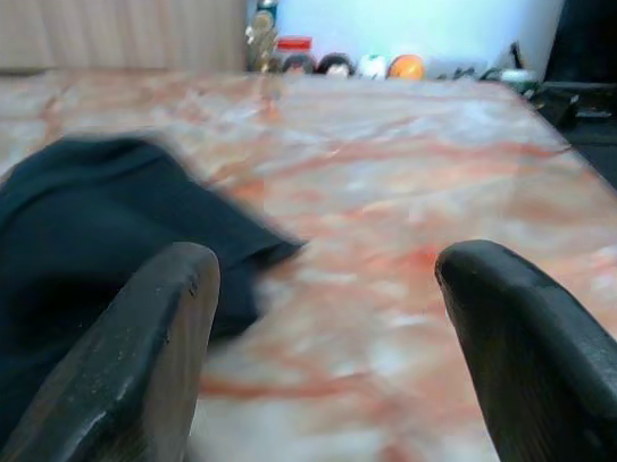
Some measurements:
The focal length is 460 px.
What is the true 3D distance from the spot at column 110, row 68 to the spot at column 60, row 103 in m? Reply in plain English. Straight line: 0.263 m.
Which of the spot at column 436, row 147 and the spot at column 527, row 319 is at the front, depth-wise? Reply in plain English. The spot at column 527, row 319 is nearer.
So how far is the spot at column 527, row 319 from the spot at column 436, row 147 in m? Reply in plain English. I'd say 0.440 m.
Is it the spot at column 60, row 103 or the spot at column 485, row 198 that's closer to the camera? Reply in plain English. Closer: the spot at column 485, row 198
